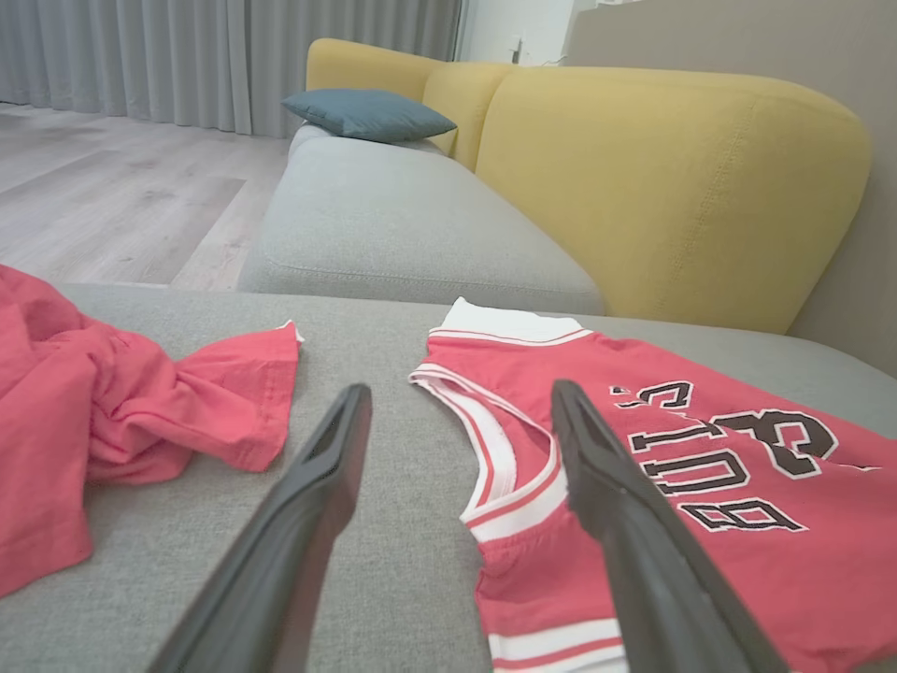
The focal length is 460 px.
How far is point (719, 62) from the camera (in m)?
0.992
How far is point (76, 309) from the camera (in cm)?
28.6
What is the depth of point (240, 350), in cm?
29.9
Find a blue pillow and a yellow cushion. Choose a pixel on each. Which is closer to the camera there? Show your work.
Blue pillow: at (377, 115), depth ≈ 158.0 cm
Yellow cushion: at (685, 174), depth ≈ 65.5 cm
Comparison: 65.5 < 158.0
Closer to the camera: yellow cushion
